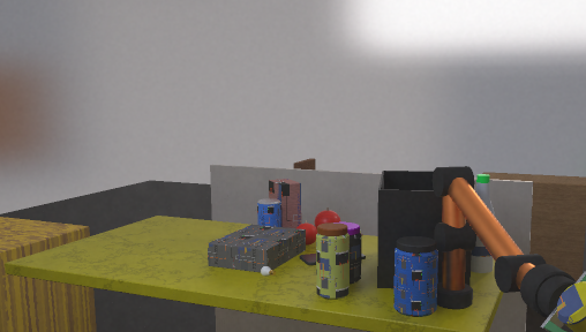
- Need depth of point (354, 255) from the camera. Measure in meters. A rough figure will do.
- 1.4 m.
- If you measured straight from point (460, 273) to the box at (256, 248) with a ruler, what would you get (meters)? A rough figure will do.
- Around 0.5 m, point to point.
- In this picture, how far from the camera is point (459, 306) (meters)? A rough figure will do.
- That's 1.2 m.
- Is the gap between the camera and the box at (256, 248) smaller than 2 m?
- Yep
- Point (459, 306) and point (4, 277): distance (meters)? A rough figure will do.
- They're about 1.8 m apart.
